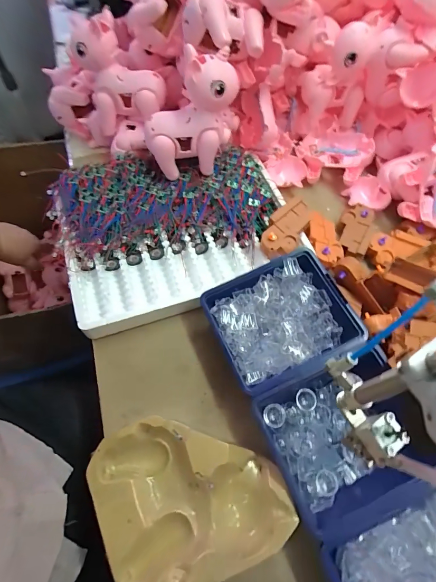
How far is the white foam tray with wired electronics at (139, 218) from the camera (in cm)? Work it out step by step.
Edge pixels: (65, 258), (281, 202)
Physical size ~ 33.9 cm
Size in the image = sqrt((281 - 65)**2 + (258 - 202)**2) = 223 px
Focal length ~ 320 px
Distance = focal length * physical size / size in the image = 320 * 33.9 / 223 = 48.6 cm
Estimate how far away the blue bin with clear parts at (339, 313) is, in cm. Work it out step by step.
Edge pixels: (221, 347), (340, 291)
Physical size ~ 17.1 cm
Size in the image = sqrt((340 - 221)**2 + (347 - 291)**2) = 132 px
Distance = focal length * physical size / size in the image = 320 * 17.1 / 132 = 41.5 cm
